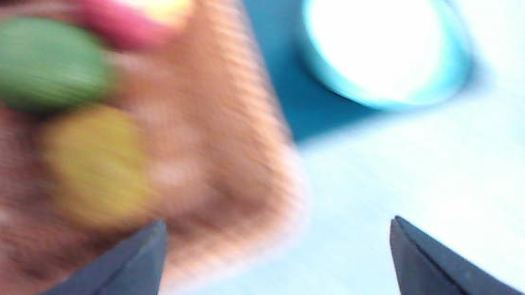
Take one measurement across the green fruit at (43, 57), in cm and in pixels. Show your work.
Physical span ≈ 5.3 cm
Edge pixels: (43, 18), (43, 111)
Span in pixels = 111 - 18 = 93 px
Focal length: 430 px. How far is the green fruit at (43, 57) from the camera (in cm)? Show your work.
Distance from the camera = focal length * physical span / span in pixels = 430 * 5.3 / 93 = 24.5 cm
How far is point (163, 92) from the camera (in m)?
0.31
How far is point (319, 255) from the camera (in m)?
0.31
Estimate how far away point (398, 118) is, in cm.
38.1
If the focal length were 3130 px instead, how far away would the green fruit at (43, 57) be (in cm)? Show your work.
Distance from the camera = focal length * physical span / span in pixels = 3130 * 5.3 / 93 = 178.4 cm
